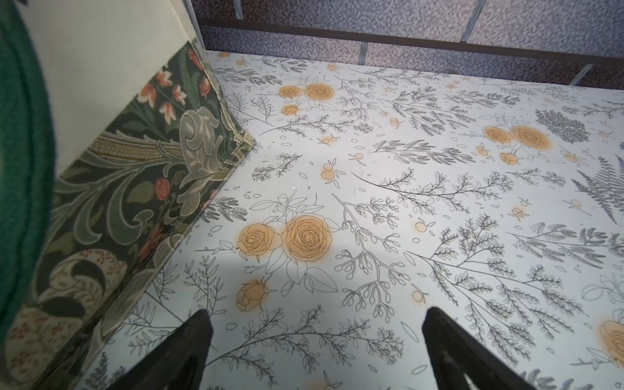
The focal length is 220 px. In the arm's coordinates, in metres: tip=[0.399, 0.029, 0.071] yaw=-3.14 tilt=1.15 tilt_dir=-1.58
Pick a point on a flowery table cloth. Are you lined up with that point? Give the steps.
Flowery table cloth: at (419, 190)
Spot straight below the gripper: (309, 339)
Gap right in the picture: about 0.109 m
Gap up in the picture: about 0.121 m
Picture right, in the arm's axes = (cos(yaw), sin(yaw)) = (cos(-3.14), sin(-3.14)) = (-1.000, -0.002)
Picture up, in the arm's axes = (-sin(yaw), cos(yaw)) = (0.002, -1.000)
Move = gap right * picture right + gap up * picture up = 0.109 * (-1.000, -0.002) + 0.121 * (0.002, -1.000) = (-0.109, -0.121) m
New position = tip + move = (0.399, 0.029) + (-0.109, -0.121) = (0.290, -0.092) m
Length of the move = sqrt((-0.109)^2 + (-0.121)^2) = 0.163 m
Lined up (within 0.02 m)? 0.163 >= 0.02, so no
